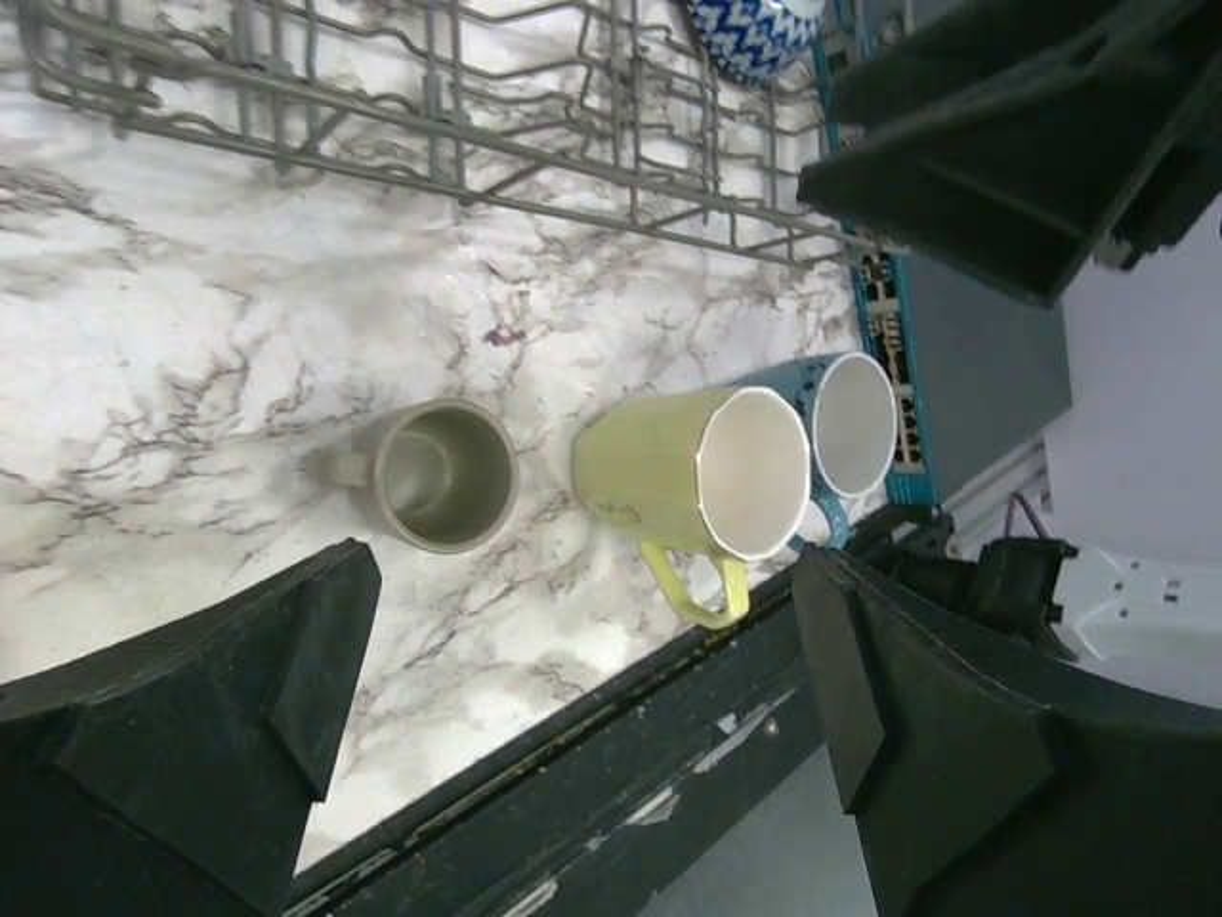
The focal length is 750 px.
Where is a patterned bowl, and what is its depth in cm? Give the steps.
Location: (753, 39)
Edges: (703, 42), (810, 42)
Size in the image = 810 - 703 = 107 px
Physical size ~ 7.0 cm
Depth = focal length * physical size / size in the image = 750 * 7.0 / 107 = 49.1 cm
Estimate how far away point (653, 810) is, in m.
0.471
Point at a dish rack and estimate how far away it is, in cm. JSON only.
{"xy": [569, 109], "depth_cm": 41.5}
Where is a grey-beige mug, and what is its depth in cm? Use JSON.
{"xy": [430, 469], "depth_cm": 36.2}
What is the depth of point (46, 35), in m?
0.271
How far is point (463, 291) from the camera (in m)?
0.380
